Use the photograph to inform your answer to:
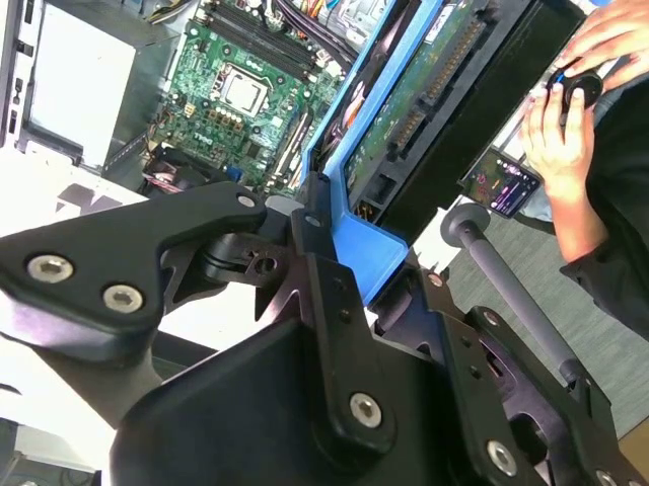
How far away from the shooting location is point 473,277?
1.781 metres

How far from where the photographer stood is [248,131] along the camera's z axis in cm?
55.5

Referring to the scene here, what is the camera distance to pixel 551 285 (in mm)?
1811

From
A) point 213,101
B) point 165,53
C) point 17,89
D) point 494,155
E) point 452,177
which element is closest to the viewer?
point 452,177

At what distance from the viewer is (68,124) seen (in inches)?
15.99

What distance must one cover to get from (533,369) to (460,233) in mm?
563

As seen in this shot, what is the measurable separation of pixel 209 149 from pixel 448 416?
1.800 ft

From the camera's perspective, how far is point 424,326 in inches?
4.18

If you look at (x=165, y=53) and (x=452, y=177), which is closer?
(x=452, y=177)

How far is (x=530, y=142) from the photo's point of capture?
0.565 metres

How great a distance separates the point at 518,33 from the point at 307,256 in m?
0.077

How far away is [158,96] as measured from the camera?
0.527 m

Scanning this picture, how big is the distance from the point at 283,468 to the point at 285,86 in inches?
20.63

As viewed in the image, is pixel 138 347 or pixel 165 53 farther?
pixel 165 53

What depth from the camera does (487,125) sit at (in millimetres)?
112

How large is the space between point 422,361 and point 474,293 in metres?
1.870

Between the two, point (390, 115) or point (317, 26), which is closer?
point (390, 115)

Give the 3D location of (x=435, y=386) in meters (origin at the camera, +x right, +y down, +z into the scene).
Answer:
(0.024, 0.031, 0.086)

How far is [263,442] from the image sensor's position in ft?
0.198

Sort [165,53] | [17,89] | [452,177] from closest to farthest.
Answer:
1. [452,177]
2. [17,89]
3. [165,53]

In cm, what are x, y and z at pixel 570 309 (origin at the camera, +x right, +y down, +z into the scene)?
(117.2, 32.7, 188.9)

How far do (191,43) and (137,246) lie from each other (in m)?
0.504

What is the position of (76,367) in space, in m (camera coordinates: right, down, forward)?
(-0.040, 0.020, 0.064)
